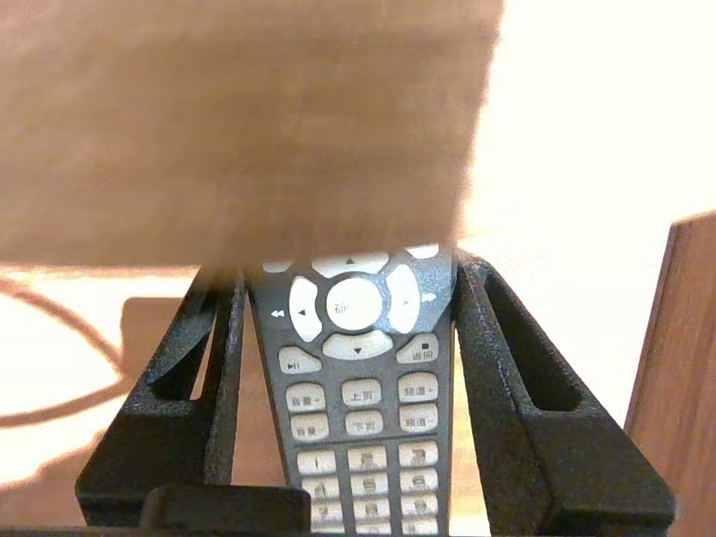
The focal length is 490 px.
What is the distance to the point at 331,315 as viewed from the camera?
0.115 m

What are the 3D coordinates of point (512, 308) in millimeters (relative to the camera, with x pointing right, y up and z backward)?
(33, -9, -108)

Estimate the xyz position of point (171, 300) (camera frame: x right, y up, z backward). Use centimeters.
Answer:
(-5.7, -1.0, -14.4)

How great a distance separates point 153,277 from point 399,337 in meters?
0.076

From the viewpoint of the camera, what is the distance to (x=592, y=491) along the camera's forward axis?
2.86 inches

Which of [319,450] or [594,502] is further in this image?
[319,450]

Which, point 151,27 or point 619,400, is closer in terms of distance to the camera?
point 151,27

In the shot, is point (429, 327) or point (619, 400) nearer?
point (429, 327)

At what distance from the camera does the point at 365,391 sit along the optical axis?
0.407ft

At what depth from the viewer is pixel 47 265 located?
0.444ft

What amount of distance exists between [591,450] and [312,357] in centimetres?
6.3

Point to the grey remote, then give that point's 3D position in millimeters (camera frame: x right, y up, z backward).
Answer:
(365,403), at (2, -35, -125)

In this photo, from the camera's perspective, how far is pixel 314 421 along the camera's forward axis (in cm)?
12.5

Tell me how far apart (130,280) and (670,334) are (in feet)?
0.550

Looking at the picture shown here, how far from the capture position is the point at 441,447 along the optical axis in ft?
0.431

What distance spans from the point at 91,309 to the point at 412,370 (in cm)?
9.8

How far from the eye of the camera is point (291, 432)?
0.410 feet

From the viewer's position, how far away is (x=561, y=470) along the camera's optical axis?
0.244ft
